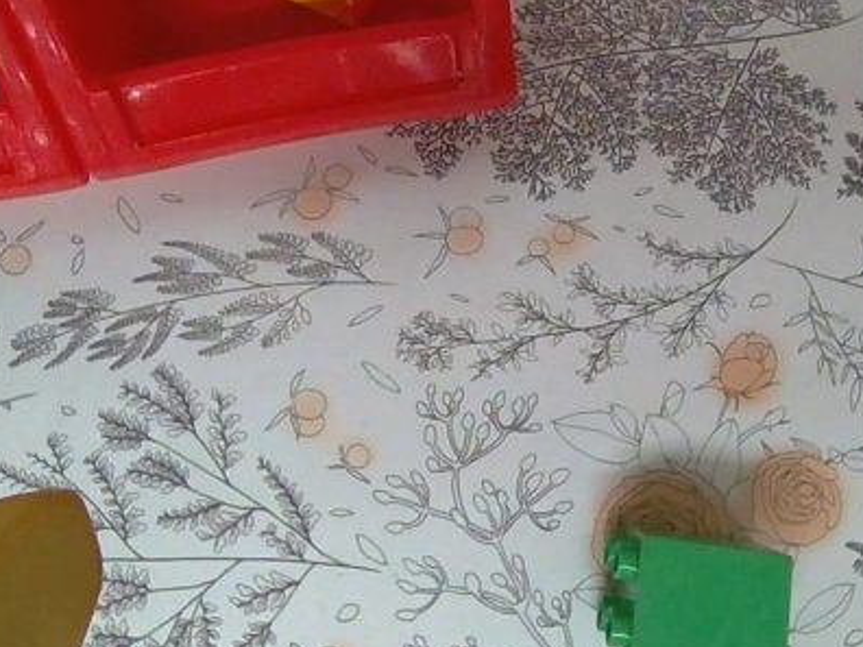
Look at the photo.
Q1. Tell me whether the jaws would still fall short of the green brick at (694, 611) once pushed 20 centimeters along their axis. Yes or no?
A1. No.

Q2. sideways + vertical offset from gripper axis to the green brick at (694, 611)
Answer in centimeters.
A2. Right: 4.5 centimeters; down: 10.6 centimeters.

